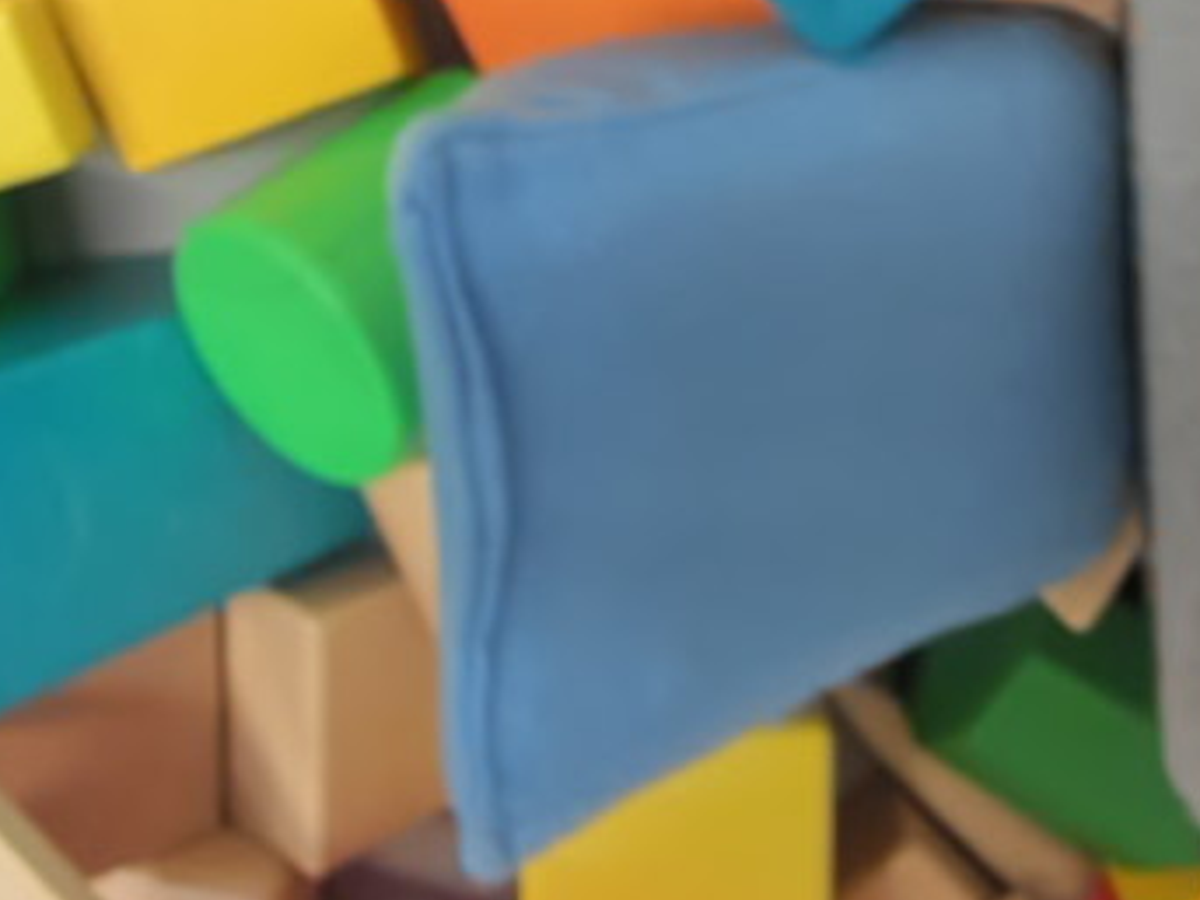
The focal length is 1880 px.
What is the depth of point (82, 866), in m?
0.27
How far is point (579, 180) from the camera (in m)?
0.18
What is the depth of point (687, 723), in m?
0.20
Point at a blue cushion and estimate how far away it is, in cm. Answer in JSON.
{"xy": [771, 313], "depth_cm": 19.0}
